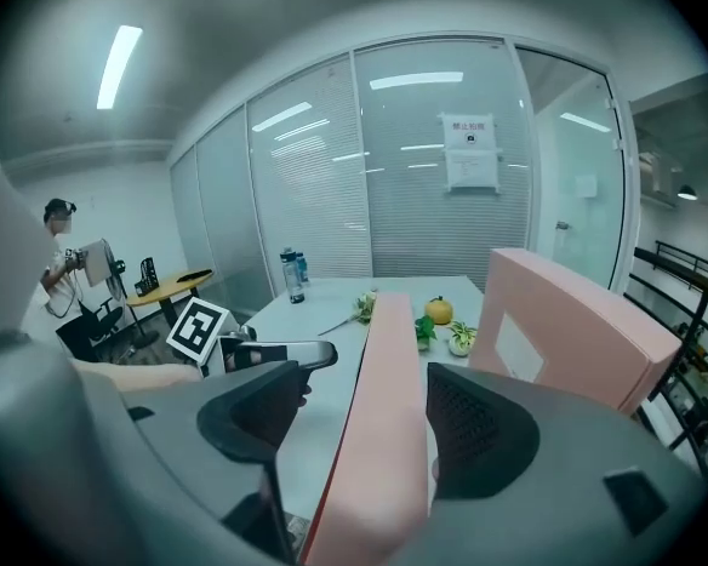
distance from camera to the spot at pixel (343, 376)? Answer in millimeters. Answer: 438
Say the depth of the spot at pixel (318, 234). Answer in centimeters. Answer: 141.8
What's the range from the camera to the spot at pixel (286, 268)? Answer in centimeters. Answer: 79.0
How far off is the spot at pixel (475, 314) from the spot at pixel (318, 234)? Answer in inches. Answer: 47.8
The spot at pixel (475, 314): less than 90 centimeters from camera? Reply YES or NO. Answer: YES
